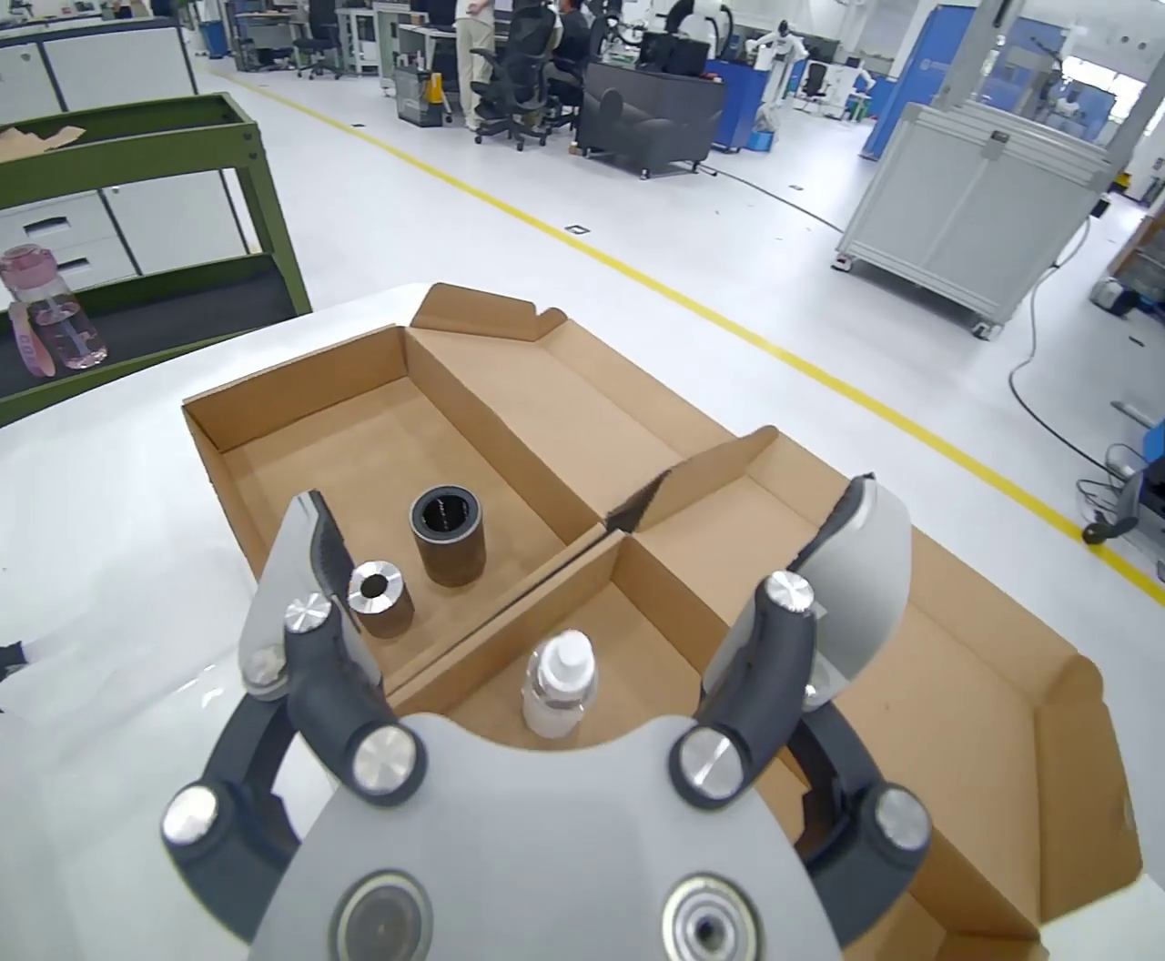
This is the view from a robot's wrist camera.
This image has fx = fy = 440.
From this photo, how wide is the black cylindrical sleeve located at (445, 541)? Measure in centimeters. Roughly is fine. 5cm
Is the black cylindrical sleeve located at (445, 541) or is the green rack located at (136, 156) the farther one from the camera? The green rack
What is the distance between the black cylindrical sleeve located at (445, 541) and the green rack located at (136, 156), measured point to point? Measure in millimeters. 701mm
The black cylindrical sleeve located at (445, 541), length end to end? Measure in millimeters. 81mm
